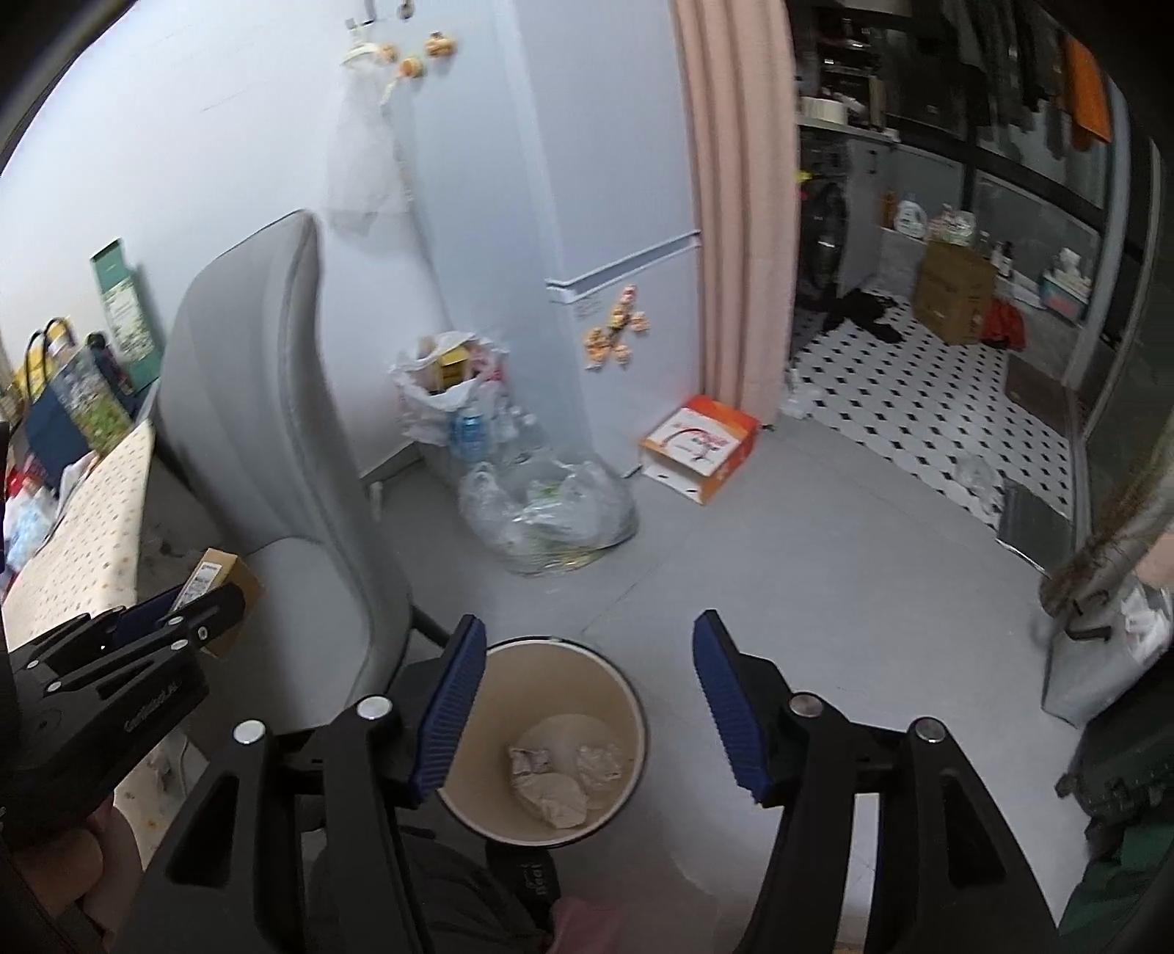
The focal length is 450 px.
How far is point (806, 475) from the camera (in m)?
1.142
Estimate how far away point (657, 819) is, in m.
0.662
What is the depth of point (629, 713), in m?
0.445
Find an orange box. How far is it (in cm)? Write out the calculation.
Location: (695, 452)
Endpoints: (659, 425), (738, 466)
Apparent span = sqrt((738 - 659)^2 + (466 - 425)^2) = 89 px
Actual span: about 23.4 cm
Distance = focal length * actual span / apparent span = 450 * 23.4 / 89 = 118.3 cm
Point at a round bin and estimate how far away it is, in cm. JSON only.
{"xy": [536, 677], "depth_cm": 55.4}
